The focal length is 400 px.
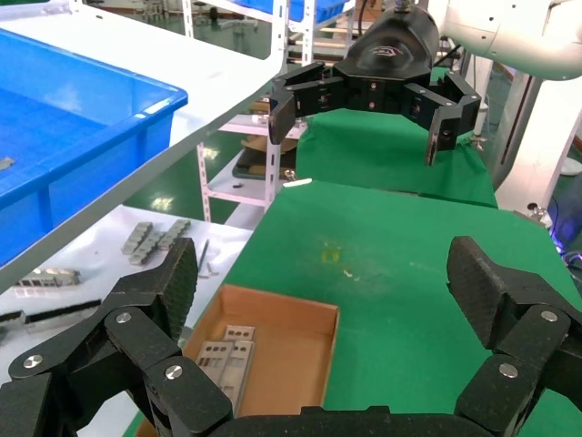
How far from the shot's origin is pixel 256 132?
5.252ft

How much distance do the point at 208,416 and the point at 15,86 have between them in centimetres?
55.9

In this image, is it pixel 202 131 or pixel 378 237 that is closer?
pixel 202 131

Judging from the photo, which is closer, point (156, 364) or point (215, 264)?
point (156, 364)

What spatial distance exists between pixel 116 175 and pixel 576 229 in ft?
7.273

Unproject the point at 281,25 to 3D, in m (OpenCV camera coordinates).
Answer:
(-0.018, -0.360, 0.743)

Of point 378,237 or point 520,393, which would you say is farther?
point 378,237

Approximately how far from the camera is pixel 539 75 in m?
0.532

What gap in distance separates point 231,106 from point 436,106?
363 millimetres

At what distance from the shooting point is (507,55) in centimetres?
52.6

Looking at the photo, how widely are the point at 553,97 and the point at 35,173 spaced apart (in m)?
1.897

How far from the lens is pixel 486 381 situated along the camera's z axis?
0.258 ft

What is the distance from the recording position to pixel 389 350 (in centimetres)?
56.7

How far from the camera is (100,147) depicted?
321 millimetres

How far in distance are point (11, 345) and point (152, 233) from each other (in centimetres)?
35.6

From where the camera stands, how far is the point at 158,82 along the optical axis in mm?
446

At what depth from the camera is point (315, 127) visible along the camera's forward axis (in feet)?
4.544

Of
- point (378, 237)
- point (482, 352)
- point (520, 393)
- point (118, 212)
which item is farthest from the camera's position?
point (118, 212)

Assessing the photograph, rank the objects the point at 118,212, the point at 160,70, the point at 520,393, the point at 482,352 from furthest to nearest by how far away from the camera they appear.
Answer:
the point at 118,212 → the point at 160,70 → the point at 482,352 → the point at 520,393

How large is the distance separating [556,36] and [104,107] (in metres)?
0.569

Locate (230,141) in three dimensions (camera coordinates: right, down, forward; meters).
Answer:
(-0.405, -0.513, 2.657)

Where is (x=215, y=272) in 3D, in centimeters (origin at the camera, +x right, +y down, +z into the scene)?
(-15.8, 11.4, 83.3)

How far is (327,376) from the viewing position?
498mm
